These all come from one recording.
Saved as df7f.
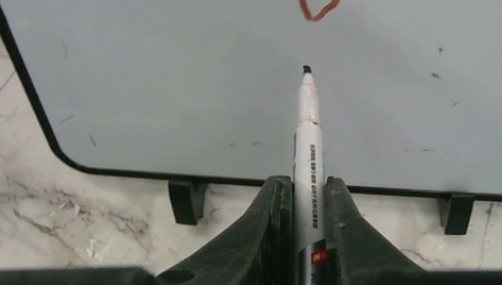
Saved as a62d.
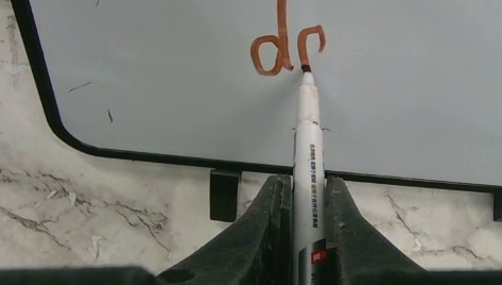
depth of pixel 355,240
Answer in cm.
around 8.8 centimeters

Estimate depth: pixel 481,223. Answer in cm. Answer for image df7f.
around 26.9 centimeters

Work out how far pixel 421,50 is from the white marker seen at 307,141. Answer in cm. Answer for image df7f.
around 8.4 centimeters

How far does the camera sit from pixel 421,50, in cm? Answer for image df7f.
around 19.6 centimeters

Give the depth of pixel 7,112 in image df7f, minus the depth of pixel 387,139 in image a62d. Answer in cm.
12.8 centimeters

